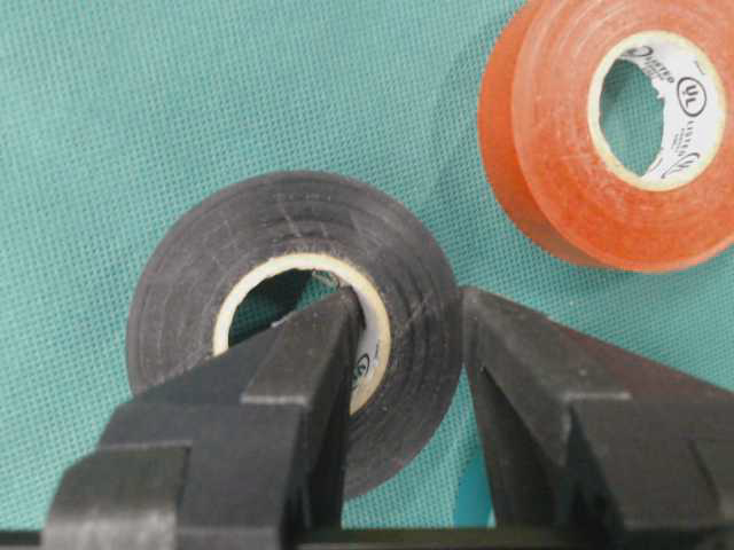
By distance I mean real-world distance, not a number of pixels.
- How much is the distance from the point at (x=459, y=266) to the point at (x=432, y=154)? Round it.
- 0.03 m
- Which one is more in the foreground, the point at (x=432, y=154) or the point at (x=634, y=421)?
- the point at (x=634, y=421)
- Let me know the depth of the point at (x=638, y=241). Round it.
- 0.17 m
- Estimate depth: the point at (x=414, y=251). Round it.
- 0.16 m
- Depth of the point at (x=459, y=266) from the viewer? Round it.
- 0.18 m
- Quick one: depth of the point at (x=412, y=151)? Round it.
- 0.18 m
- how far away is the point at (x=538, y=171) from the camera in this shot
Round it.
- 0.16 m
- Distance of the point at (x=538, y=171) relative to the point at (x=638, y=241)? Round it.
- 0.03 m
